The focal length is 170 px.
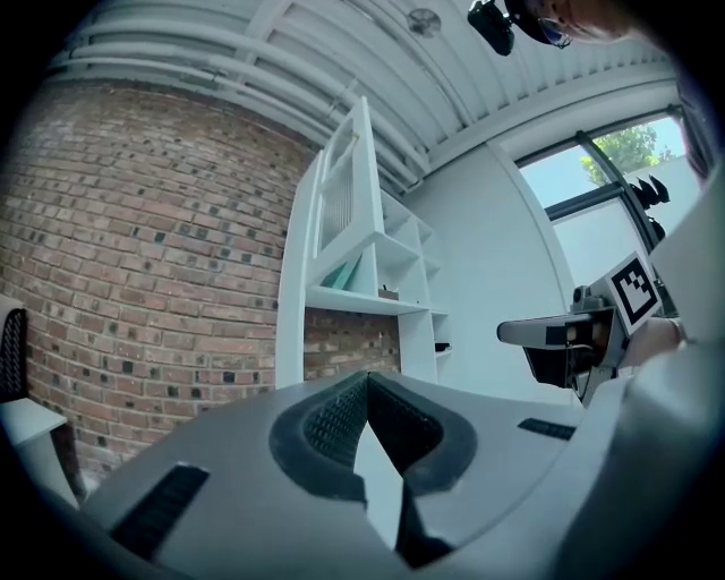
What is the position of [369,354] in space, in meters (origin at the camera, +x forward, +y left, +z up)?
(0.941, -0.027, -0.384)

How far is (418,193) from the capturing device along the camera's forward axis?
1.655 m

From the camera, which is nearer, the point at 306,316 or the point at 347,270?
the point at 347,270

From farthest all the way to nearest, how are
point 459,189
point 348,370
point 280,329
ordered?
point 459,189 > point 348,370 > point 280,329

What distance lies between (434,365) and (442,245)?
3.218ft

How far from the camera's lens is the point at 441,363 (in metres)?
1.046

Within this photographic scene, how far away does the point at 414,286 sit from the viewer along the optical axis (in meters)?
0.977

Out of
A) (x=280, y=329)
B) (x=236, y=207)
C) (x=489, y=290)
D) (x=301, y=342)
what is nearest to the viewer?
(x=301, y=342)

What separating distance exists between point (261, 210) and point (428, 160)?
1.652 m

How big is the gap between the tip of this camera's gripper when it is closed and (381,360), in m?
0.968

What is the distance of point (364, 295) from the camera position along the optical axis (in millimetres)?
618

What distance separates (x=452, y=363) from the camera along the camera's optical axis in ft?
3.325

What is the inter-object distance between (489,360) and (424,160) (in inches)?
65.97

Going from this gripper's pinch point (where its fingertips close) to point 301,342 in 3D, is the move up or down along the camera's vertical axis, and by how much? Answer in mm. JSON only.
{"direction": "down", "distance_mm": 88}

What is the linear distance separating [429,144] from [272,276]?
76.25 inches

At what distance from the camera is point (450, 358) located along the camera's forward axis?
1.027 m

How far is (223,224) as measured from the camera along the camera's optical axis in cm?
57.0

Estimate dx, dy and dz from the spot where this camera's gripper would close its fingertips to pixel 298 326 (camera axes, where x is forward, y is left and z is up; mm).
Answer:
(304, 178, -48)

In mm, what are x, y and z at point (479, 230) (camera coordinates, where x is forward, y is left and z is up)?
(1139, -881, 436)

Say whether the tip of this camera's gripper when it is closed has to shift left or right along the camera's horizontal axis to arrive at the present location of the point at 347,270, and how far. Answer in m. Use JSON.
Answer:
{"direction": "left", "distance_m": 0.075}

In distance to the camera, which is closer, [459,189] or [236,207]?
[236,207]

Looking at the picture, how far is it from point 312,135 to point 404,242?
110.8 cm

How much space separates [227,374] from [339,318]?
0.548 metres

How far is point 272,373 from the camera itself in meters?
0.579

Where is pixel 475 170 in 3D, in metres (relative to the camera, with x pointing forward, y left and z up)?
(1.214, -0.997, 1.059)

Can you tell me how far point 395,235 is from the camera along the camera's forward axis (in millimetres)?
1153
